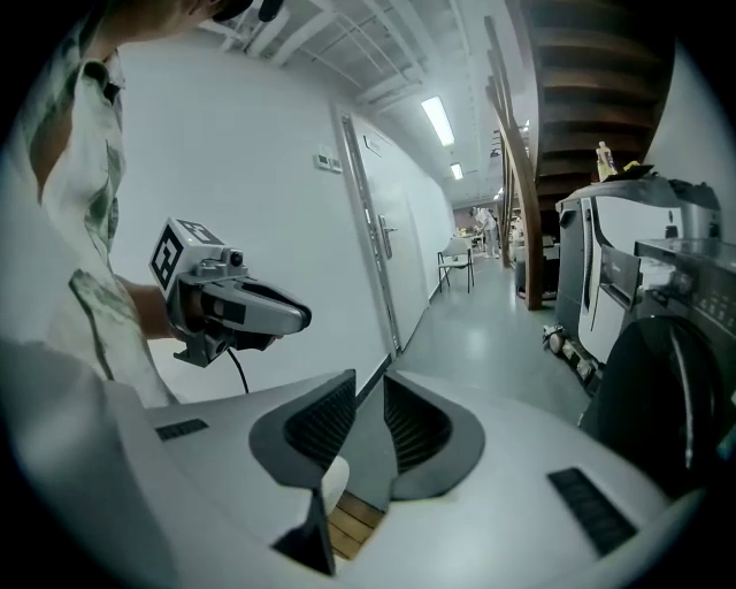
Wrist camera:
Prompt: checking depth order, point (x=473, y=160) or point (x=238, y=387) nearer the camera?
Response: Should be point (x=238, y=387).

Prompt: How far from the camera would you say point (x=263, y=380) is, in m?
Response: About 0.60 m.

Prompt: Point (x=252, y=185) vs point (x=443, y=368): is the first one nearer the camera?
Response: yes

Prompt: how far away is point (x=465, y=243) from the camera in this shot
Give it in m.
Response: Its depth is about 2.55 m.

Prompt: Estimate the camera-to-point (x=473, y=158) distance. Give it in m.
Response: It's about 2.87 m away.

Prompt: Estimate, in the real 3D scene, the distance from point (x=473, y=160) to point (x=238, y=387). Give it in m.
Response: 4.83 m

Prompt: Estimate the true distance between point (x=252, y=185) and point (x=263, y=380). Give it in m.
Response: Roughly 0.82 m in a straight line.

